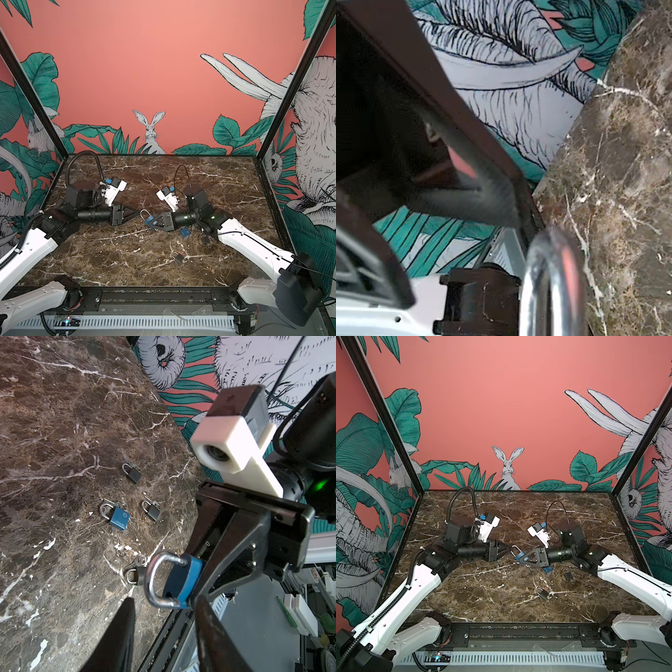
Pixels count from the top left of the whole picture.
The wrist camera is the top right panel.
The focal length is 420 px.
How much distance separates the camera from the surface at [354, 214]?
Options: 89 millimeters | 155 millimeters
89 millimeters
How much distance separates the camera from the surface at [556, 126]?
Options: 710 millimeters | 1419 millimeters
710 millimeters
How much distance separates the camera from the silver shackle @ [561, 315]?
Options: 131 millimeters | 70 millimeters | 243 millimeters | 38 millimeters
70 millimeters
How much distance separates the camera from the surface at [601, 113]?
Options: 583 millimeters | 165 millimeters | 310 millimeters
583 millimeters
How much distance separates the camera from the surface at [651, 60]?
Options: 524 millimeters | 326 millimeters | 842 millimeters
524 millimeters
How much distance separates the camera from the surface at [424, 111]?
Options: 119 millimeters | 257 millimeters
119 millimeters
